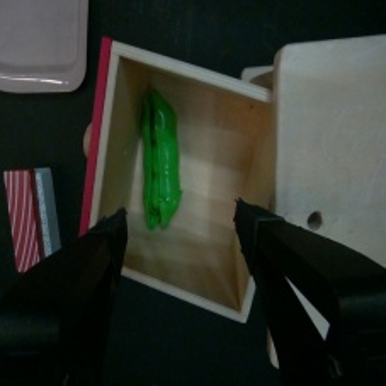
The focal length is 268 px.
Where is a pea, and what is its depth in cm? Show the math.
Location: (159, 157)
Endpoints: (143, 159), (179, 159)
Span in pixels = 179 - 143 = 36 px
True span ≈ 3.2 cm
Distance = focal length × true span / span in pixels = 268 × 3.2 / 36 = 23.8 cm
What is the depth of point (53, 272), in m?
0.09
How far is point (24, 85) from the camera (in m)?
0.25
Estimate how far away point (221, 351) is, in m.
0.28
